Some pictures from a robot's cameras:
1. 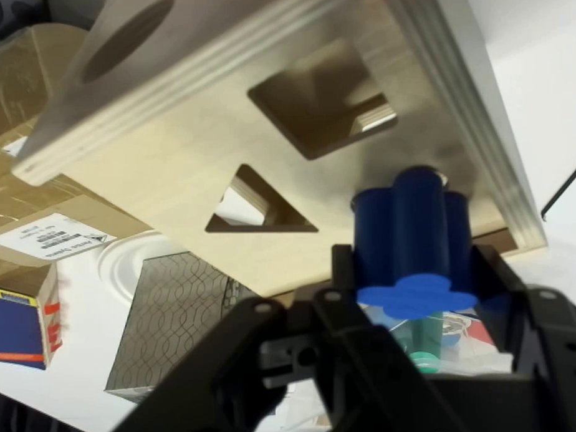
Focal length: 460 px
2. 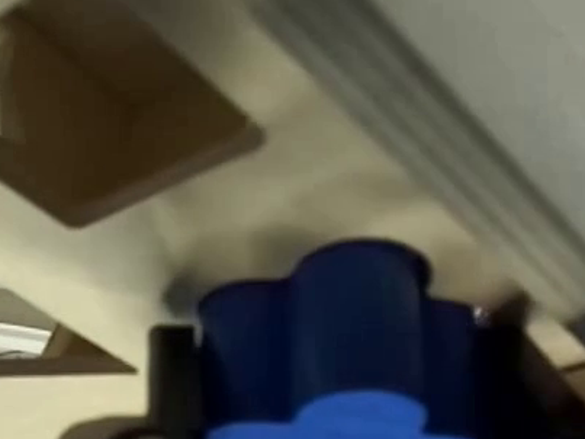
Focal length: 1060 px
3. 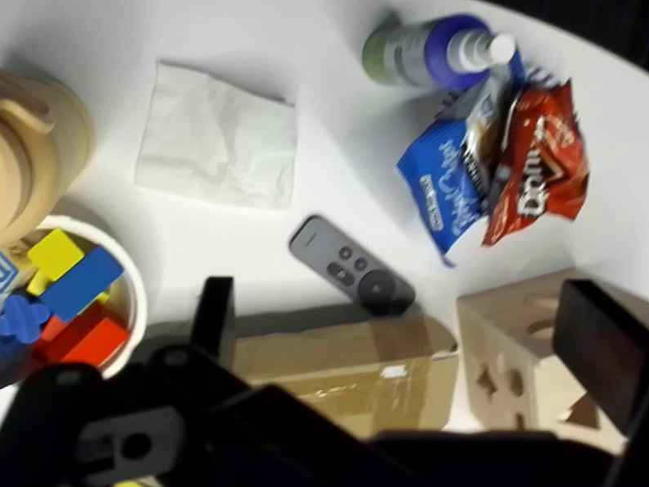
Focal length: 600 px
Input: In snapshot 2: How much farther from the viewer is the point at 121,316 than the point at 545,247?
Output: 1.2 in
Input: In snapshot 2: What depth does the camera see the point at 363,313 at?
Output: 5.7 in
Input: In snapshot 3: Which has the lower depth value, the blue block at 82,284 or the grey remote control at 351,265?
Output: the blue block
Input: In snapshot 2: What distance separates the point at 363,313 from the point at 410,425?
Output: 0.7 in
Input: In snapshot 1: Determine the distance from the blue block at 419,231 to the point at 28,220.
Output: 11.2 in
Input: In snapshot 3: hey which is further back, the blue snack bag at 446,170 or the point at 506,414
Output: the point at 506,414
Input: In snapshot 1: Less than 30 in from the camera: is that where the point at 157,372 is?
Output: yes
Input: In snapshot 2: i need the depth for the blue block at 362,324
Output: 5.7 in
